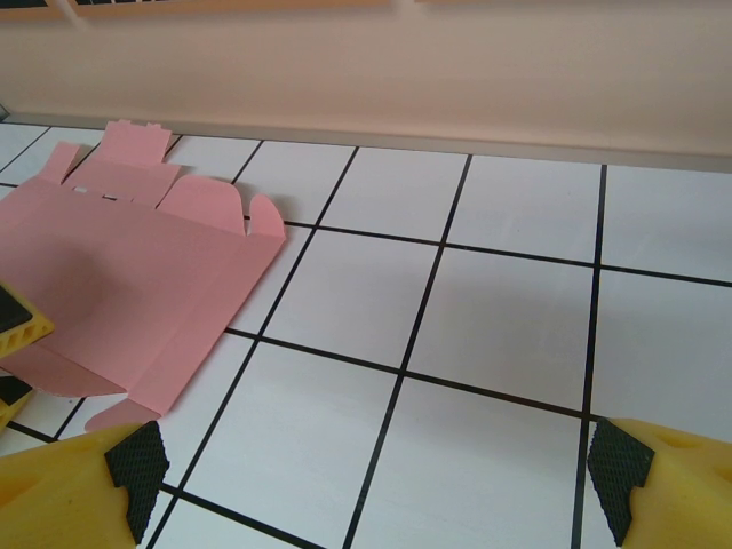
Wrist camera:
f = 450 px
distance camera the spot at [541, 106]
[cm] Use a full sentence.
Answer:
From the viewpoint of this photo, the spot at [541, 106] is 35.3 centimeters away.
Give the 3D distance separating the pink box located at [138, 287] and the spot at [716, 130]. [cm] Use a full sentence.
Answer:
The estimated distance from the spot at [716, 130] to the pink box located at [138, 287] is 44.2 centimeters.
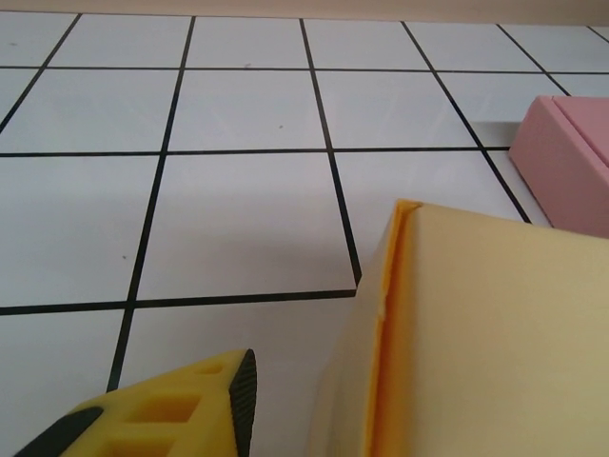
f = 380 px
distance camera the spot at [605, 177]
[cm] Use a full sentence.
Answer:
From the viewpoint of this photo, the spot at [605, 177] is 16.7 centimeters away.
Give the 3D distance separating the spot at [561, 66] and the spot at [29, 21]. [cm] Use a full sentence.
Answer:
The estimated distance from the spot at [29, 21] to the spot at [561, 66] is 46.2 centimeters.
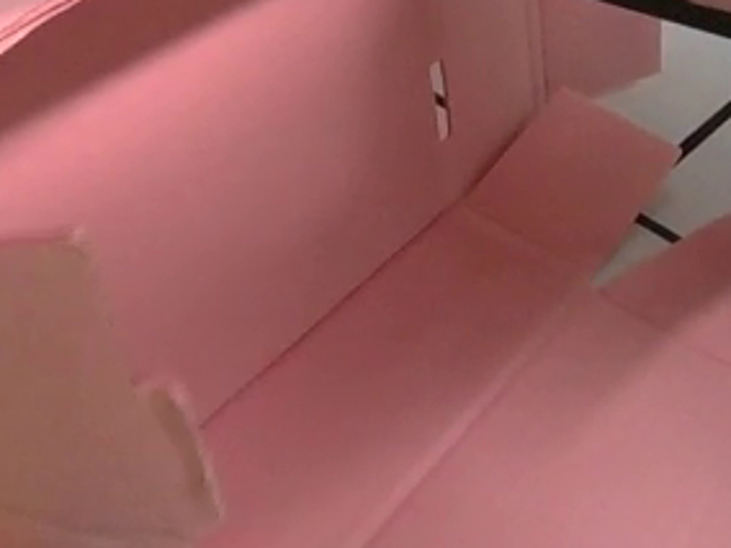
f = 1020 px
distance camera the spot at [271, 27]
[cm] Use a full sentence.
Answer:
From the viewpoint of this photo, the spot at [271, 27] is 19.2 centimeters away.
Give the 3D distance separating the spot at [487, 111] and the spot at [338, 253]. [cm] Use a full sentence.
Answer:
The estimated distance from the spot at [338, 253] to the spot at [487, 111] is 5.8 centimeters.
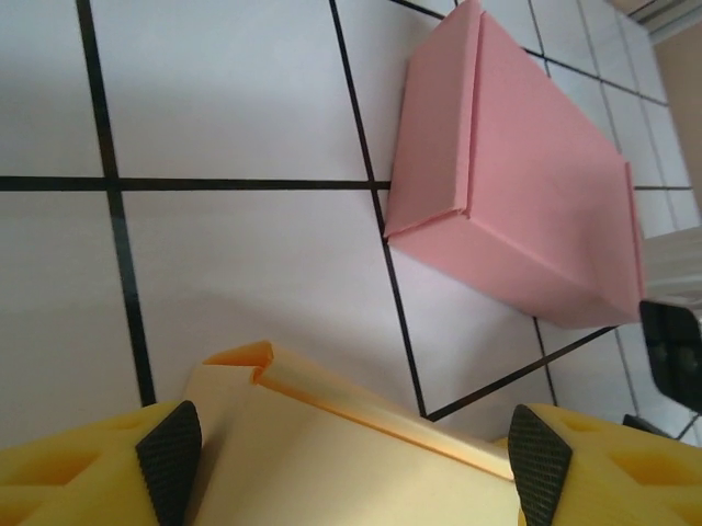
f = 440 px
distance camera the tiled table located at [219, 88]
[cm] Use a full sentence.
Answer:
From the viewpoint of this photo, the tiled table located at [219, 88] is 14.9 centimeters away.
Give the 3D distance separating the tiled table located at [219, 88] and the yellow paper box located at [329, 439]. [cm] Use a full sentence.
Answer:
The estimated distance from the yellow paper box located at [329, 439] to the tiled table located at [219, 88] is 12.0 centimeters.
